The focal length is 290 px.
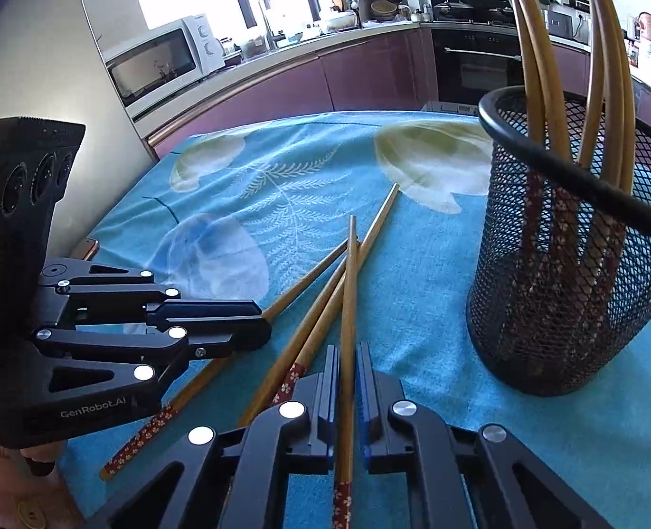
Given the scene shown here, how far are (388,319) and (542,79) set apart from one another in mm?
125

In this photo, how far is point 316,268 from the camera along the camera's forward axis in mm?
168

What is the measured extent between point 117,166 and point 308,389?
532mm

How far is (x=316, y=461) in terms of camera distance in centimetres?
6.4

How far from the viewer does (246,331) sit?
0.134 meters

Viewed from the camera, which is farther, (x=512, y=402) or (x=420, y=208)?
(x=420, y=208)

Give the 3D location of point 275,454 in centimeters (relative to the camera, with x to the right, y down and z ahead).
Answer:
(-1.3, 4.6, 5.9)

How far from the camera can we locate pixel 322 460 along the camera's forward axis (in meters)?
0.063

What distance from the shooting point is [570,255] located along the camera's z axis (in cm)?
6.7

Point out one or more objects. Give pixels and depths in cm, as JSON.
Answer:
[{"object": "cup", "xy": [579, 262], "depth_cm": 6.5}]

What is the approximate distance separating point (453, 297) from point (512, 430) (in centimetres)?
7.2

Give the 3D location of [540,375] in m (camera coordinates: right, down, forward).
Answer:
(0.083, 0.042, 0.084)

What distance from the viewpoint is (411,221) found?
17.8 centimetres

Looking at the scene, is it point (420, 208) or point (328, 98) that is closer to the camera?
point (420, 208)

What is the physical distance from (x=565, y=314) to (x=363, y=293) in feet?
0.325

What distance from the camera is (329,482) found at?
9.2 cm

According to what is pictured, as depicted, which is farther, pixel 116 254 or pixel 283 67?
pixel 283 67

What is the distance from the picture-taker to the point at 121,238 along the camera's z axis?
28.6 cm
